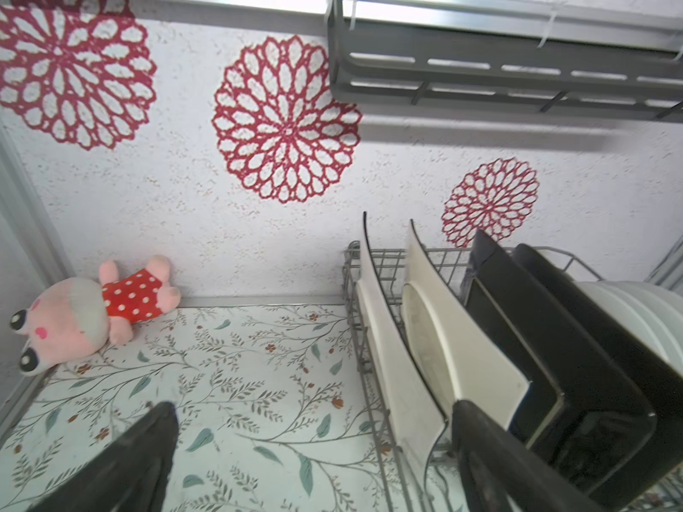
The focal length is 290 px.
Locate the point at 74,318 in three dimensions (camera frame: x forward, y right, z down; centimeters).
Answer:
(35.4, -35.8, 7.9)

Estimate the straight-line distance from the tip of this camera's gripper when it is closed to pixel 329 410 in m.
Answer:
0.317

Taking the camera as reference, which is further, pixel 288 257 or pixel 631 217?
pixel 631 217

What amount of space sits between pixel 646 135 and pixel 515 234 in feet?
0.744

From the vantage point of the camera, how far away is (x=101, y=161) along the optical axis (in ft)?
1.234

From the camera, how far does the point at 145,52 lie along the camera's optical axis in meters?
0.323

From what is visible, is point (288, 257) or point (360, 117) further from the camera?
point (288, 257)

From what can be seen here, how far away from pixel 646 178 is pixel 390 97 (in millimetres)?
544

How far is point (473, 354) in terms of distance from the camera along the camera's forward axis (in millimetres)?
220

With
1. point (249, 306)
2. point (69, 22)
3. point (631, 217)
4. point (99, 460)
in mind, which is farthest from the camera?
point (631, 217)

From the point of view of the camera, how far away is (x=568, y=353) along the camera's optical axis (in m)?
0.227

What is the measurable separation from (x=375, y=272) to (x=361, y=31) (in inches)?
10.00

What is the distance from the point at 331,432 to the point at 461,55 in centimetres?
44.4

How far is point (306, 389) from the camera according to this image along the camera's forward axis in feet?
1.302

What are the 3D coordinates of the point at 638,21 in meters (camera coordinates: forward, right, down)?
(0.376, 0.356, -0.263)

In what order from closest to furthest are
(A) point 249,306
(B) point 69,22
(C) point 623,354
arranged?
(C) point 623,354 < (B) point 69,22 < (A) point 249,306

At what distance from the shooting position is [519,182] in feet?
1.698

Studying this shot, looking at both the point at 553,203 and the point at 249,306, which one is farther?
the point at 553,203

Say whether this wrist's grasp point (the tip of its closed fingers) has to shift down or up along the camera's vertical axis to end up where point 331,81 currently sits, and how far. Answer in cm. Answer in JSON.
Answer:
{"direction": "up", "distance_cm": 21.9}

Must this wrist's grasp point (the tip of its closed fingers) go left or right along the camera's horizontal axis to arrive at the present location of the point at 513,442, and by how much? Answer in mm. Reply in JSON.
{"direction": "right", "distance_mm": 49}

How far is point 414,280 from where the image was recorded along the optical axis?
0.317 metres

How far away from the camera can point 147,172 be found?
0.395m

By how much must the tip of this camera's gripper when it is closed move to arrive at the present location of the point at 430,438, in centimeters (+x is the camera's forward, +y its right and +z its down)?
(9.5, 6.4, 5.9)

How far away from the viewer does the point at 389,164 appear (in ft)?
1.507

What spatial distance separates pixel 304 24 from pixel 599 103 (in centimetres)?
35.0

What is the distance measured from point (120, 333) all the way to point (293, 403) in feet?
0.876

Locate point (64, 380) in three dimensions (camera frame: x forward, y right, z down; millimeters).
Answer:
(357, -374, 158)
